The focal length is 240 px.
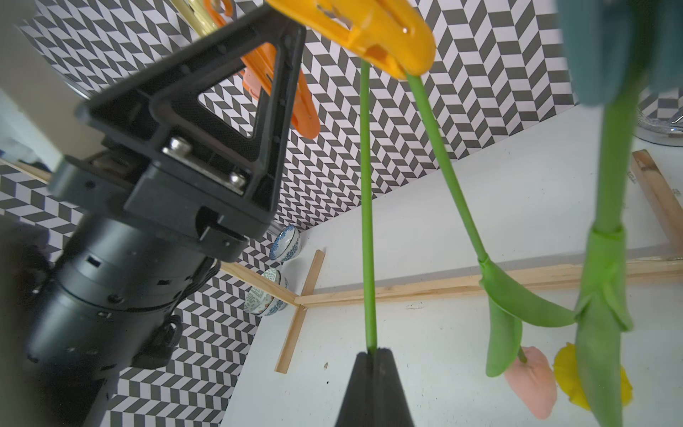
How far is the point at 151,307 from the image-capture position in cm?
13.0

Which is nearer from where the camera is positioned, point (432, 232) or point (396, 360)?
point (396, 360)

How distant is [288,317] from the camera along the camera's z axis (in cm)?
56.4

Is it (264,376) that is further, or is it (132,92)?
(264,376)

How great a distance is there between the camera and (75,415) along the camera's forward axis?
122 mm

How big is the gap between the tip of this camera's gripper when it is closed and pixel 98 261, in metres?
0.13

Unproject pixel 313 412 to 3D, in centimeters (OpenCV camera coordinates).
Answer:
(-7.1, 28.6, 38.5)

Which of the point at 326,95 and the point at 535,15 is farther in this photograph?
the point at 326,95

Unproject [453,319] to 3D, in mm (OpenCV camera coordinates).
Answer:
(131, 122, 324)

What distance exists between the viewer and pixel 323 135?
520 mm

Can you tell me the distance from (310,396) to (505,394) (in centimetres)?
30.2

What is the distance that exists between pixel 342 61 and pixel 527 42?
10.86 inches

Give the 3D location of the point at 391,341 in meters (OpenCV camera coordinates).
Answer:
(0.053, 0.168, 0.364)

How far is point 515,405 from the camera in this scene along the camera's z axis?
0.795 feet

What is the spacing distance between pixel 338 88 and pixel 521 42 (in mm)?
288

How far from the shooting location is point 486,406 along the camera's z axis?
0.838ft

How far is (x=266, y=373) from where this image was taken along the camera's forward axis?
0.51 metres

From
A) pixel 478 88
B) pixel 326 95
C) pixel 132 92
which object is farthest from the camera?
pixel 326 95

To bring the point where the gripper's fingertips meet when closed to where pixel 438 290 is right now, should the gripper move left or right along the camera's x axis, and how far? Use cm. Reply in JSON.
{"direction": "right", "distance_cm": 10.5}

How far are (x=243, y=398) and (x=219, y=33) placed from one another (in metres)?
0.63

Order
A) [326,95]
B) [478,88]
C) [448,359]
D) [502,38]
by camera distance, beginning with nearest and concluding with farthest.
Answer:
[448,359]
[502,38]
[478,88]
[326,95]

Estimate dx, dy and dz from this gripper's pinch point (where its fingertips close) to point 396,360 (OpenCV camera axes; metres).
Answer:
(0.052, 0.135, 0.250)

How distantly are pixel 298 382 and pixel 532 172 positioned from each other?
514mm

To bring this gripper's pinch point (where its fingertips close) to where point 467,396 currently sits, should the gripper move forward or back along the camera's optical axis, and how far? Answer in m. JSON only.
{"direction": "forward", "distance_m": 0.176}

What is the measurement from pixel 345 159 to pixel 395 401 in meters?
0.53

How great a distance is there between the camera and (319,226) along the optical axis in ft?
2.29

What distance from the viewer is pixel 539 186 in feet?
1.13
